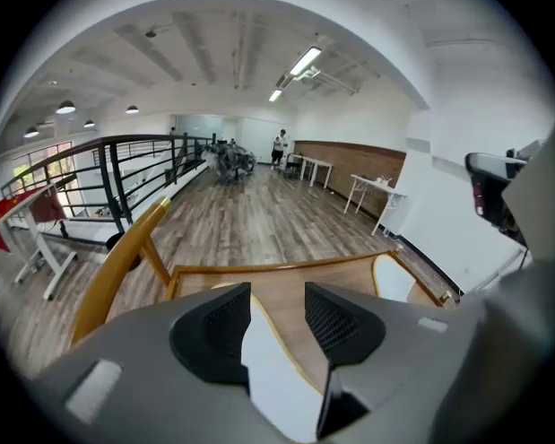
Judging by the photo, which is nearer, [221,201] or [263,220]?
[263,220]

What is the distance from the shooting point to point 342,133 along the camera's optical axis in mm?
2920

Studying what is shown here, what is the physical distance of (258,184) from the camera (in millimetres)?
3179

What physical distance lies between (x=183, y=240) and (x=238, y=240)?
1.838ft

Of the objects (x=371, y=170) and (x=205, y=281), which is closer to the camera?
(x=205, y=281)

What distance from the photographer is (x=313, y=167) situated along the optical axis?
4338 mm

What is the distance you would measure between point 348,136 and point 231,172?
9.631 ft

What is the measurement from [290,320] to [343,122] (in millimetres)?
4155

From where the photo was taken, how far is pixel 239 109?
14.631 feet

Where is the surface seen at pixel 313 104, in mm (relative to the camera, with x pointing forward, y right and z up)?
(3881, 1314, 4285)

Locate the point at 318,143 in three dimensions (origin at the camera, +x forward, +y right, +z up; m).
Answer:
(4.087, 1.406, 2.685)

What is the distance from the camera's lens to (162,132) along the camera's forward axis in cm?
403.3

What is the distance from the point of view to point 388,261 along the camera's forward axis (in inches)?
13.32

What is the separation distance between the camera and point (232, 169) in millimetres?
2725

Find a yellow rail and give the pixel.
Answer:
[114,262]

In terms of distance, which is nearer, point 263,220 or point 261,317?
point 261,317

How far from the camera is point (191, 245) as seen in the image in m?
1.145

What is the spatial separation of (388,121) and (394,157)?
714 millimetres
